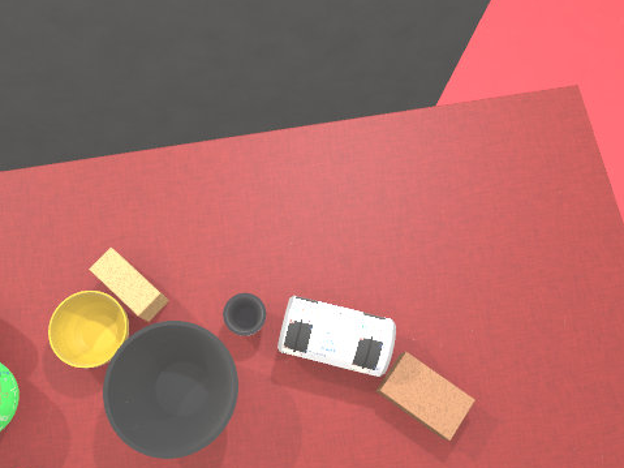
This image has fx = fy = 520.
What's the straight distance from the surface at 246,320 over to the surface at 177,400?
122 millimetres

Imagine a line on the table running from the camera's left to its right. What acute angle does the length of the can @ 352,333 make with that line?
13 degrees

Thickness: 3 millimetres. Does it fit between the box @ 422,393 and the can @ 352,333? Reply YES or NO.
YES

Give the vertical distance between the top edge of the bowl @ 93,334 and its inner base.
39 millimetres

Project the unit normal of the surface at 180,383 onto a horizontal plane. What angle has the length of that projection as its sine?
0 degrees

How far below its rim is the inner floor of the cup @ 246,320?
34 millimetres

